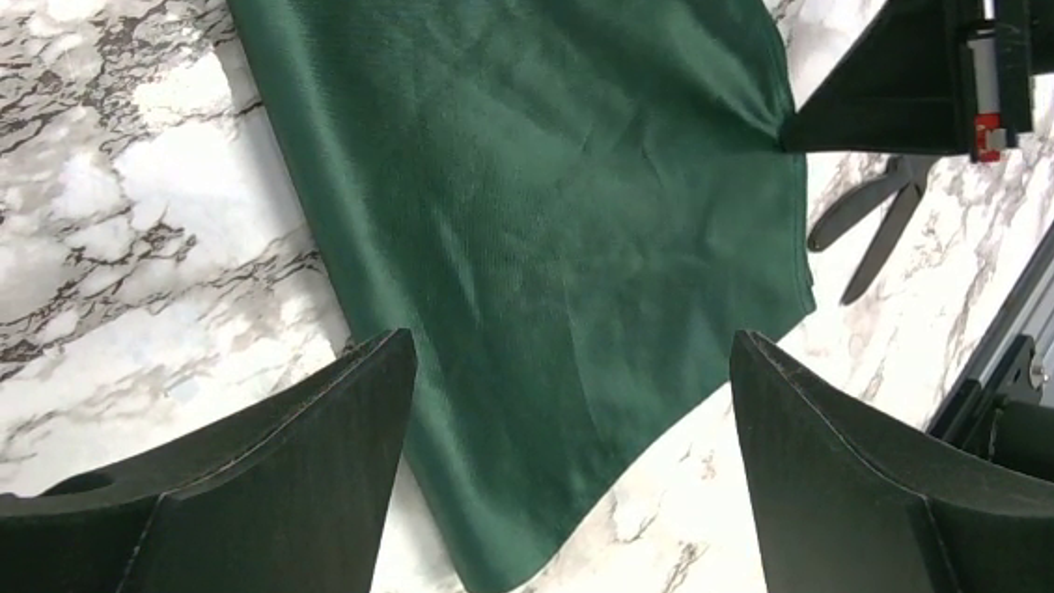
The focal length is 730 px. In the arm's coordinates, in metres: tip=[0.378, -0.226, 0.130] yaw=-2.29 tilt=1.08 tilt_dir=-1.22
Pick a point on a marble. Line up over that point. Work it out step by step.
Marble: pixel (168, 299)
Going straight down, the gripper lands at: (358, 320)
Error right in the picture ≈ -0.053 m
Error up in the picture ≈ 0.008 m
Picture right, in the arm's axes = (cos(yaw), sin(yaw)) = (cos(-2.29), sin(-2.29)) = (-0.659, -0.752)
Picture up, in the arm's axes = (-sin(yaw), cos(yaw)) = (0.752, -0.659)
Move = error right * picture right + error up * picture up = -0.053 * (-0.659, -0.752) + 0.008 * (0.752, -0.659) = (0.041, 0.035) m
Target = tip + move = (0.378, -0.226) + (0.041, 0.035) = (0.419, -0.191) m
Distance to move = sqrt(0.041^2 + 0.035^2) = 0.054 m
Lined up to begin with (within 0.02 m)? 0.054 >= 0.02, so no
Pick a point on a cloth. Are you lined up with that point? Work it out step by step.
Cloth: pixel (512, 38)
Going straight down, the gripper lands at: (358, 320)
Error right in the picture ≈ 0.058 m
Error up in the picture ≈ 0.100 m
Picture right, in the arm's axes = (cos(yaw), sin(yaw)) = (cos(-2.29), sin(-2.29)) = (-0.659, -0.752)
Picture up, in the arm's axes = (-sin(yaw), cos(yaw)) = (0.752, -0.659)
Move = error right * picture right + error up * picture up = 0.058 * (-0.659, -0.752) + 0.100 * (0.752, -0.659) = (0.037, -0.110) m
Target = tip + move = (0.378, -0.226) + (0.037, -0.110) = (0.415, -0.336) m
Distance to move = sqrt(0.037^2 + (-0.110)^2) = 0.116 m
Lined up (within 0.02 m)? 0.116 >= 0.02, so no
